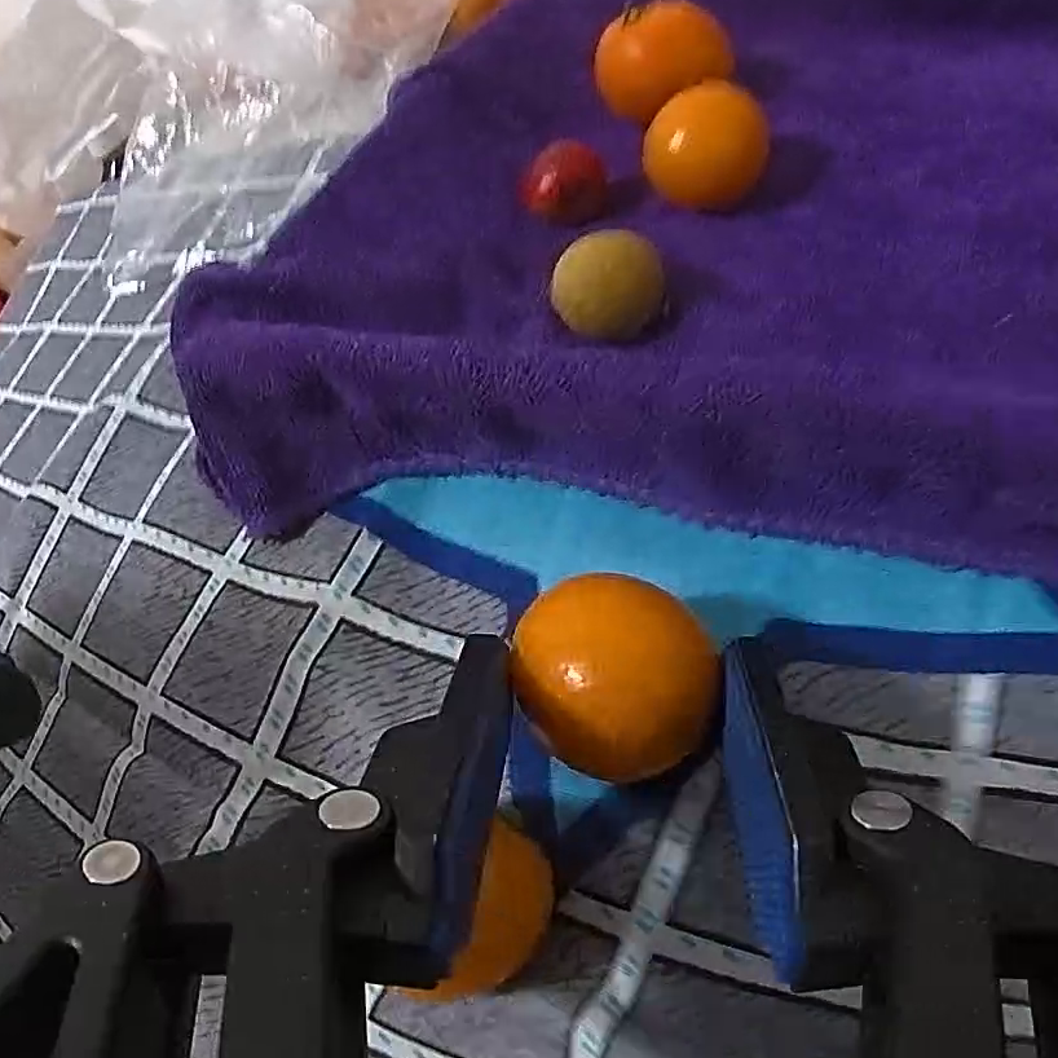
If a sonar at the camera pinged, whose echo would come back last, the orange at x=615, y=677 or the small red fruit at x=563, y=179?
the small red fruit
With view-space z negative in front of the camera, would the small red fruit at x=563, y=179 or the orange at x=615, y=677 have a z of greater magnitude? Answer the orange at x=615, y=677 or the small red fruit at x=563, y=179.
the small red fruit
